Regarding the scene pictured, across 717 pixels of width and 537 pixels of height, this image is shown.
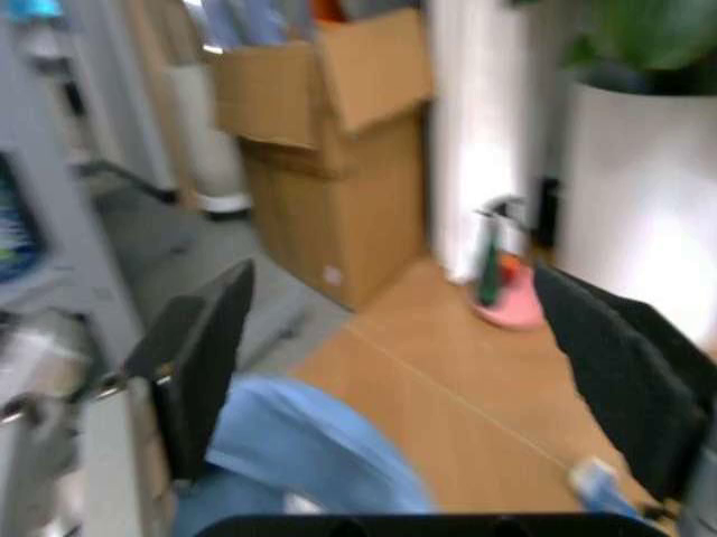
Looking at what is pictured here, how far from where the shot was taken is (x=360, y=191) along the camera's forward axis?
95.4 cm

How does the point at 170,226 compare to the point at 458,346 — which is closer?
the point at 458,346

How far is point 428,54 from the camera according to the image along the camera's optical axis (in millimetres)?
948

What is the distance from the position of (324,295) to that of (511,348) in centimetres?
53.4

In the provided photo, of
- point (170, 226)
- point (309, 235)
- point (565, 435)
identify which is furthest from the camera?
point (170, 226)

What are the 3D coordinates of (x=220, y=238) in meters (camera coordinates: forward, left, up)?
(1.469, 0.553, 0.097)

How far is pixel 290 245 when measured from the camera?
3.764ft

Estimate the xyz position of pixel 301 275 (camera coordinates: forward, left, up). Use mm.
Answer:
(1158, 170, -13)

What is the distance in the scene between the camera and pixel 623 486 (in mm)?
590

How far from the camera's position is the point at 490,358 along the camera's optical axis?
83.0 centimetres

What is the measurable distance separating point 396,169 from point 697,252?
671 millimetres

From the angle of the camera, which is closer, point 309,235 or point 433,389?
point 433,389

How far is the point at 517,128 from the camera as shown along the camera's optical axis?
0.901 metres

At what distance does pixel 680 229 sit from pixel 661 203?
5.4 cm

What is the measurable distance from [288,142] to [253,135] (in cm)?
15.5

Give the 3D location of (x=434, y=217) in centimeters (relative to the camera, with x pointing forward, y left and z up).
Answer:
(109.2, -24.2, 12.1)

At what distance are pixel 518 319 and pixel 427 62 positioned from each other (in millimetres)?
551

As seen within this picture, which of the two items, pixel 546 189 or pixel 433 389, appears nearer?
pixel 433 389

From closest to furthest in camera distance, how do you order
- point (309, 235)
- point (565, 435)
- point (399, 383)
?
point (565, 435) → point (399, 383) → point (309, 235)

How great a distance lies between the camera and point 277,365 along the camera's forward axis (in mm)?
928

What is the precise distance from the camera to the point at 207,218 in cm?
162.8

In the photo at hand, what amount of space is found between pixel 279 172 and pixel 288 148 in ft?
0.323

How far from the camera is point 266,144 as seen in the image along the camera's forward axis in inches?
41.80
